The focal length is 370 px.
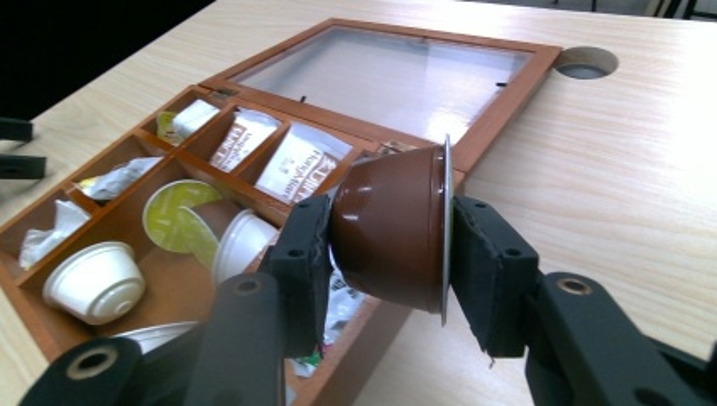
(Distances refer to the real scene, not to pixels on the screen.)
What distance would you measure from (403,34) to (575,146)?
0.695 feet

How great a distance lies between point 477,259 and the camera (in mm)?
79

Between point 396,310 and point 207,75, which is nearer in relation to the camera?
point 396,310

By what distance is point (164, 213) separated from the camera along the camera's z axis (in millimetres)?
245

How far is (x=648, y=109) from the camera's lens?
268mm

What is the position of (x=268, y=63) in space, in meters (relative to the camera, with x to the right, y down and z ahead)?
(-0.090, -0.139, 0.367)

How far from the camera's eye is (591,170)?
245 millimetres

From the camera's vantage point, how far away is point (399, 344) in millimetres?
201

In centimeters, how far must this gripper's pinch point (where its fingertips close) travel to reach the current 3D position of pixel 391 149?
11.8

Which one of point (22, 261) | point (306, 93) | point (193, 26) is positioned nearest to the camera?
point (22, 261)

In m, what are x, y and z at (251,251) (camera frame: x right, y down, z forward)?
(-0.060, 0.027, 0.205)

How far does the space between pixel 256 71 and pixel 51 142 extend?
10.53 inches

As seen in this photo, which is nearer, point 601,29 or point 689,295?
point 689,295

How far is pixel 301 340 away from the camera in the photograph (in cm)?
7.6

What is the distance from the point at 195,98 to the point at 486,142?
252 mm

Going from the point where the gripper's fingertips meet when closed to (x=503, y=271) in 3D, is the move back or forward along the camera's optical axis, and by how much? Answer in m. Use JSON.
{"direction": "back", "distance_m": 0.043}

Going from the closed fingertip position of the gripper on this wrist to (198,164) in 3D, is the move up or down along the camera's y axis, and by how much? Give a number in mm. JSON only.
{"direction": "up", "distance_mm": 32}

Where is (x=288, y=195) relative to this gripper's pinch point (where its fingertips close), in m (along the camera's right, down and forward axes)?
(-0.053, -0.011, 0.123)

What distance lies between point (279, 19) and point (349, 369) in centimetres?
47.3

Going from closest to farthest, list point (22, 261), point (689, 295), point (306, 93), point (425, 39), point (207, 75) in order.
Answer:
point (689, 295), point (22, 261), point (306, 93), point (425, 39), point (207, 75)

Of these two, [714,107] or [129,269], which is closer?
[129,269]

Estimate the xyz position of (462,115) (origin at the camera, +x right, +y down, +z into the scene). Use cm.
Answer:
(7.9, -6.5, 27.7)

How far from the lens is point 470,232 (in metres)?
0.083

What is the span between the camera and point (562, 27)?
13.85 inches

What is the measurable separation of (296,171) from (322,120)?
43 mm

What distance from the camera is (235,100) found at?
0.971 ft

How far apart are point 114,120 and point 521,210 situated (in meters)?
0.439
